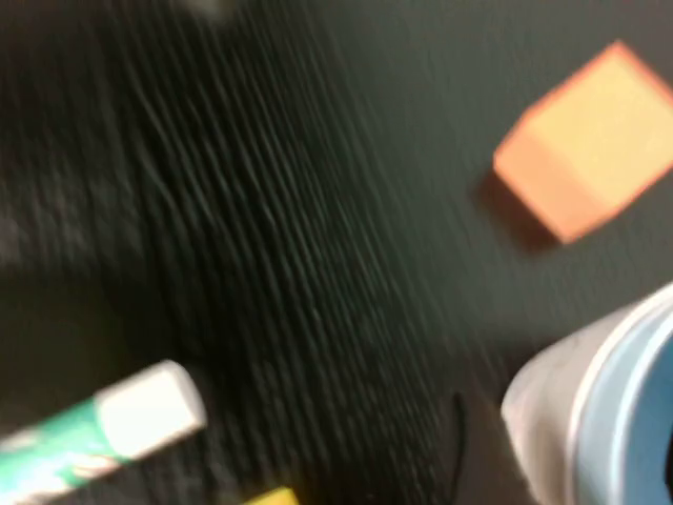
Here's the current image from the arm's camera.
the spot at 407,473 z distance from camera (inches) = 8.2
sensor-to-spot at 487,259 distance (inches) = 8.8
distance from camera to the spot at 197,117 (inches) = 9.1
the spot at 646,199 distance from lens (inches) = 9.0
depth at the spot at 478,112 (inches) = 9.1
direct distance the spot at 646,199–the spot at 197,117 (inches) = 6.4
